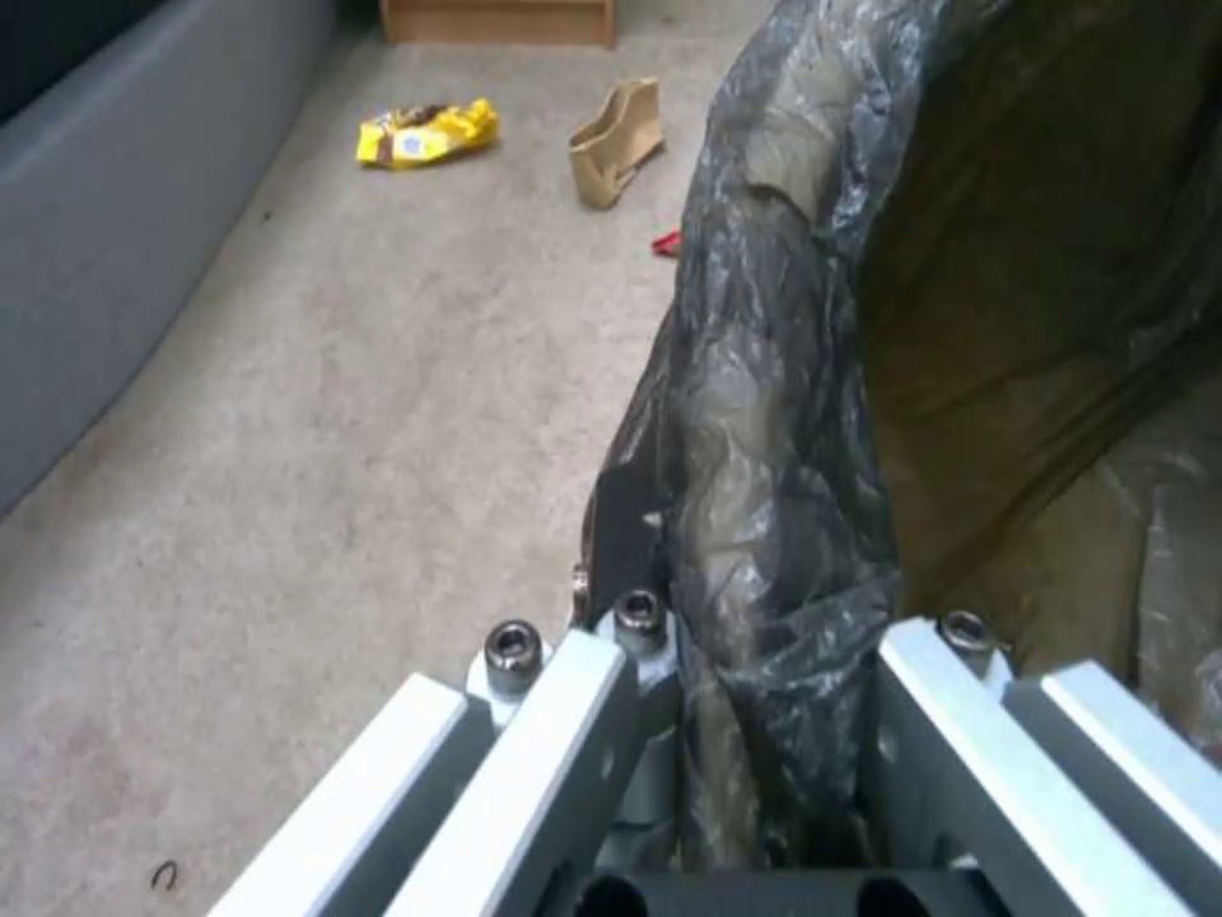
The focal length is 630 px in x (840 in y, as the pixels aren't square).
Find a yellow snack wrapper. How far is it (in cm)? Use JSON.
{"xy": [421, 135], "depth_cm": 83.7}
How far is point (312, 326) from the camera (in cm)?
66.5
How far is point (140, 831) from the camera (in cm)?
39.2
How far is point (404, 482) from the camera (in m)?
0.546
